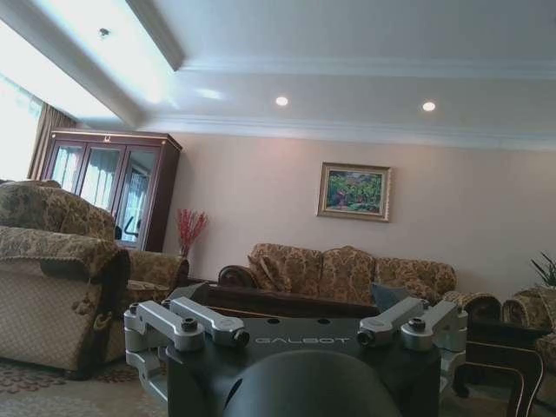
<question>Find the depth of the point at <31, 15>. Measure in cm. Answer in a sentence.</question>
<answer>The point at <31, 15> is at a depth of 283.0 cm.</answer>
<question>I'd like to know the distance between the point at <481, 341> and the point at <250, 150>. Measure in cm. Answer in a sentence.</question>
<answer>The segment joining the point at <481, 341> and the point at <250, 150> has a length of 319.2 cm.</answer>
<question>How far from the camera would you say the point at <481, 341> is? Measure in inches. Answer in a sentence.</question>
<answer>Seen from the camera, the point at <481, 341> lies at a depth of 60.4 in.</answer>
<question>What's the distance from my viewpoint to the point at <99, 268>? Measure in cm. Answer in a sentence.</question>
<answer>Measured from the camera, the point at <99, 268> is 157.0 cm away.</answer>
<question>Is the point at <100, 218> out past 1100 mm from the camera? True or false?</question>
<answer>true</answer>
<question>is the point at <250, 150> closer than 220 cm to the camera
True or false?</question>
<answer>false</answer>
